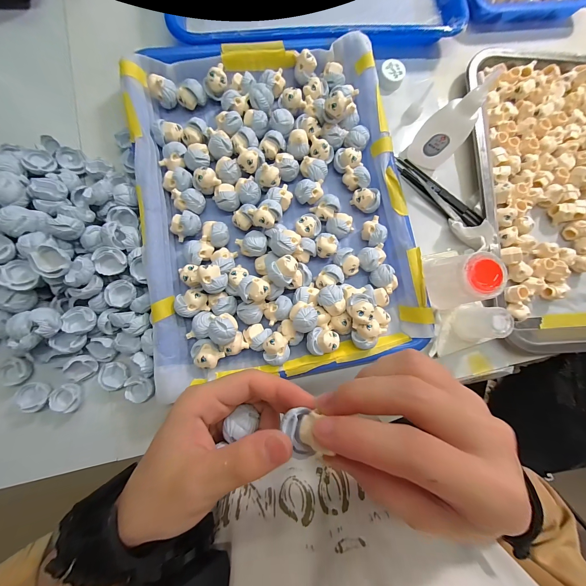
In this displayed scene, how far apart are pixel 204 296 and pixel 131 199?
113 millimetres

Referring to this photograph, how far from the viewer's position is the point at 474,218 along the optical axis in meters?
0.28

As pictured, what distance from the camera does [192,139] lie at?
24.9 centimetres

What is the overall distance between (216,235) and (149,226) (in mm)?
58

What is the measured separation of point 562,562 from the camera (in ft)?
0.64

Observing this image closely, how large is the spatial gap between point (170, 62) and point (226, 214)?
15.8 cm

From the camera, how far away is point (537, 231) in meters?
0.29

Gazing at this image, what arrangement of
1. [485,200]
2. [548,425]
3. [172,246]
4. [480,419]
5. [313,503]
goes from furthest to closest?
[548,425] → [485,200] → [172,246] → [313,503] → [480,419]

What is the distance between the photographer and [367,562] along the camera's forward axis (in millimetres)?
149

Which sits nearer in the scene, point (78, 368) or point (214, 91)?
point (78, 368)

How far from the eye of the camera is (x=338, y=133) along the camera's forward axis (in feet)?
0.85

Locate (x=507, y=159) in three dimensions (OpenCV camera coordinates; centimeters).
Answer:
(23.9, -14.9, 28.2)

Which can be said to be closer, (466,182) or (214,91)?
(214,91)

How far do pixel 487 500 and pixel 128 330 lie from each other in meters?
0.26

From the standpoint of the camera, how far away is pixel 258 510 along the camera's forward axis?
0.18 metres

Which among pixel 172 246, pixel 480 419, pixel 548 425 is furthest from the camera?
pixel 548 425

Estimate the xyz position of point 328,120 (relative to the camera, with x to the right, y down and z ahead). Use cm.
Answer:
(3.7, -17.8, 26.0)

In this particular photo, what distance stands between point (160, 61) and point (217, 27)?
8.6 cm

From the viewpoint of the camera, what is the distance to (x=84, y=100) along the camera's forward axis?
0.27 meters

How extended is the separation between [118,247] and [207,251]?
0.241 feet

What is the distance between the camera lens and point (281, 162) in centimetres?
25.0

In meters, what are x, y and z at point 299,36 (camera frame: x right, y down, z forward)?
(0.007, -0.265, 0.260)

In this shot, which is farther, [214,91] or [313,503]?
[214,91]
